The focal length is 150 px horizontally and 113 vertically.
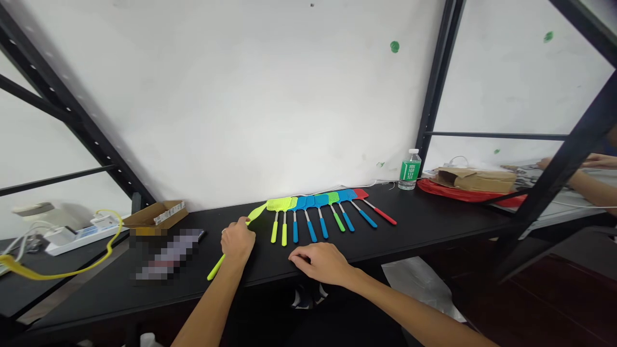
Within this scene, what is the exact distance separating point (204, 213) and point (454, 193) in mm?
967

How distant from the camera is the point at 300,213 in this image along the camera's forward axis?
1.809 feet

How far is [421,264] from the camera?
3.166ft

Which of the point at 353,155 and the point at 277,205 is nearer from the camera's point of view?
the point at 277,205

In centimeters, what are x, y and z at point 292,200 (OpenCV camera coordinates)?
(-8.1, 14.7, 64.9)

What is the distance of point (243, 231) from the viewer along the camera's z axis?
0.396 meters

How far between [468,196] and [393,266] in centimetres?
85.2

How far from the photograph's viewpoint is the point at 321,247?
12.95 inches

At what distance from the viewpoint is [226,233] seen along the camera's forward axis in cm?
39.6

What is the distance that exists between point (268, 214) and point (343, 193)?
1.077ft

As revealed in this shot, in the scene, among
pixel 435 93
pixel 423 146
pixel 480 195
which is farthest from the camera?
pixel 423 146

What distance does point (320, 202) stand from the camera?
61.7cm

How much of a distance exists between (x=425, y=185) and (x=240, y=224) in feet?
2.326

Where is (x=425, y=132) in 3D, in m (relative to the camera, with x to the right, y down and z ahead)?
(0.479, -0.235, 0.647)

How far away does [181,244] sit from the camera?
17.13 inches

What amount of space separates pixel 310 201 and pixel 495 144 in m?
1.107

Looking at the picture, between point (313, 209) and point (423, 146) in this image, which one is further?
point (423, 146)

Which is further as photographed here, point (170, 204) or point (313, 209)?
point (170, 204)

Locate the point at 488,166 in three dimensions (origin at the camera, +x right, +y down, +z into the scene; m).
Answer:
(0.912, -0.050, 0.793)

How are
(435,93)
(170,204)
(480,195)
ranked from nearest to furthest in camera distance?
(480,195) → (435,93) → (170,204)

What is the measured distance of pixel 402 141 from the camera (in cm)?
68.3

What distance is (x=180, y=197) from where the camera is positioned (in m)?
0.632

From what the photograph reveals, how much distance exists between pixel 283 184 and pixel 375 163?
445mm
